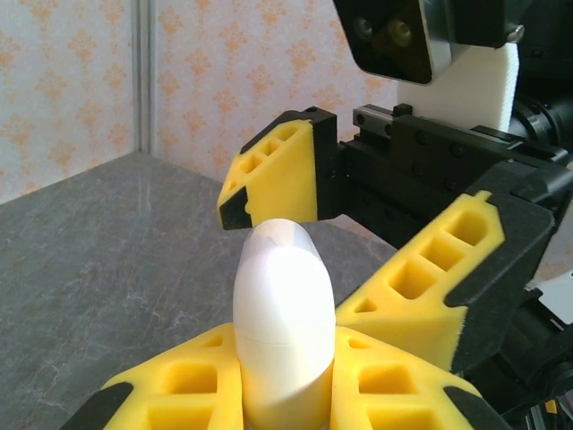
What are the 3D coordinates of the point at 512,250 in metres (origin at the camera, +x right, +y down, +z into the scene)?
(0.061, 0.009, 0.093)

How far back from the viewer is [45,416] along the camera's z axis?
0.32m

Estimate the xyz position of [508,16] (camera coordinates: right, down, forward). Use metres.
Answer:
(0.070, -0.062, 0.108)

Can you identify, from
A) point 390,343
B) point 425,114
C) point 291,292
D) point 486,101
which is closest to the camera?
point 291,292

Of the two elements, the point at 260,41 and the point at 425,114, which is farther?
the point at 260,41

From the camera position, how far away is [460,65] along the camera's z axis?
135 mm

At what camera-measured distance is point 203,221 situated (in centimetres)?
63.0

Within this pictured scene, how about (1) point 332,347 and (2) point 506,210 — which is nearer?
(1) point 332,347

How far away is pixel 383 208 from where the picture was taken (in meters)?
0.18

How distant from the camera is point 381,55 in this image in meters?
0.13

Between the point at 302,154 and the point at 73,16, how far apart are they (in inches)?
25.28

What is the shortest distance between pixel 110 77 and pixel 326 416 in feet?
2.62

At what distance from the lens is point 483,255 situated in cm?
9.5

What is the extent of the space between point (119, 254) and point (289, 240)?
1.660 feet

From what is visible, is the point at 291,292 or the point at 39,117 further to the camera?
the point at 39,117

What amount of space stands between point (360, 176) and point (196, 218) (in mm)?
486

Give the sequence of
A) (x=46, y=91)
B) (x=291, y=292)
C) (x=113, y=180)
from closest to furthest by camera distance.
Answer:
(x=291, y=292) → (x=46, y=91) → (x=113, y=180)

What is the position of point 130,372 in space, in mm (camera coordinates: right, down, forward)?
(-28, 29, 65)

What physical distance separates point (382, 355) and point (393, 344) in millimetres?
30

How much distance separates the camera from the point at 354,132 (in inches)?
26.40

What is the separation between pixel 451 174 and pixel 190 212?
55.7cm

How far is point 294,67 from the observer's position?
660 mm

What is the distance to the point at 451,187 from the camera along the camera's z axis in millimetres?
142
